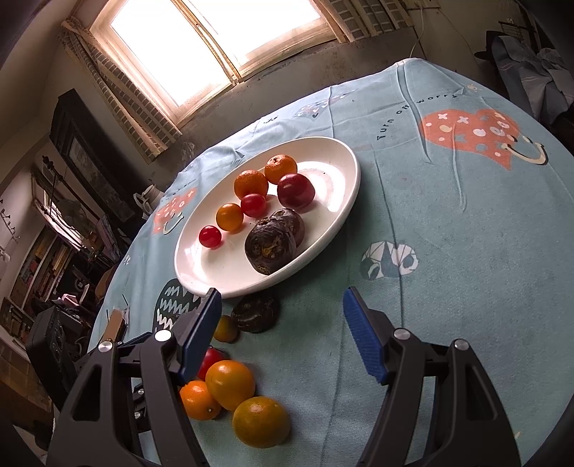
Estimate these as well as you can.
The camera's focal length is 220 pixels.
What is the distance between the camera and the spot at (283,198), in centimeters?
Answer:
About 23.0 cm from the camera.
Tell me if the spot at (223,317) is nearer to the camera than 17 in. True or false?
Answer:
true
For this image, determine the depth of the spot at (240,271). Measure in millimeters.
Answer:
Approximately 229 mm.
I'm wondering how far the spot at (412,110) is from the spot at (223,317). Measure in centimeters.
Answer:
Just about 35.5 cm.
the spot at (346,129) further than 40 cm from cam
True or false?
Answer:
false
